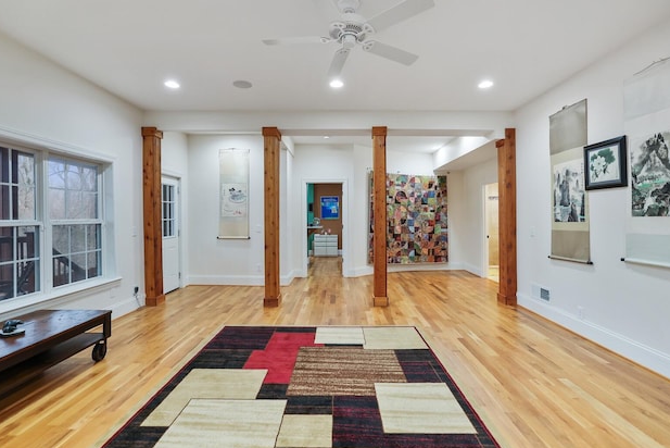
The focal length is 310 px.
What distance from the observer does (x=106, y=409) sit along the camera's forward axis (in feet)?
6.82

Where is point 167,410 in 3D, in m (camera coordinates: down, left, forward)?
(1.20, 1.08, 2.03)

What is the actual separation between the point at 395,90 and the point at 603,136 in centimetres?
217

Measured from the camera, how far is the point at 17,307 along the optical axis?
9.27 ft

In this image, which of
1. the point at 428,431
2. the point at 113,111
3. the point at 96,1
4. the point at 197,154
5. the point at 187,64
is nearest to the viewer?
the point at 428,431

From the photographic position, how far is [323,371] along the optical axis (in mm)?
2553

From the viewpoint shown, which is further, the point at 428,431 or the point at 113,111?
the point at 113,111

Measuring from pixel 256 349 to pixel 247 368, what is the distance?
37 centimetres

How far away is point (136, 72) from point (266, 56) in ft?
4.89

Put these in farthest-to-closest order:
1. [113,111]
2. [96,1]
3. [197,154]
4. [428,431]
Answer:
1. [197,154]
2. [113,111]
3. [96,1]
4. [428,431]

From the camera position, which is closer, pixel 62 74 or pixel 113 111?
pixel 62 74

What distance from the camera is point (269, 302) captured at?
4451mm

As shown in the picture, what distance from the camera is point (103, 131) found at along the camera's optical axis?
3842mm

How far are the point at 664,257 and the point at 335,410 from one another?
2799mm

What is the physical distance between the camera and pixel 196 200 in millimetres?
5858

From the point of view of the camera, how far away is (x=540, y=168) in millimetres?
4003

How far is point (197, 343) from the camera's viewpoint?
316cm

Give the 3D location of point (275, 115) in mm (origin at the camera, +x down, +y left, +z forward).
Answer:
(-1547, 855, 4505)

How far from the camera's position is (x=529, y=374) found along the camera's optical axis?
248 cm

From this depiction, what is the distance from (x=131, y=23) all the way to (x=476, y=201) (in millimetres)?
6569

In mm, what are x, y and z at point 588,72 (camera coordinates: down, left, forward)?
(-1561, -2610, 3213)

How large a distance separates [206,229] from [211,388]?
403cm

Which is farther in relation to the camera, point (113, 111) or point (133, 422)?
point (113, 111)
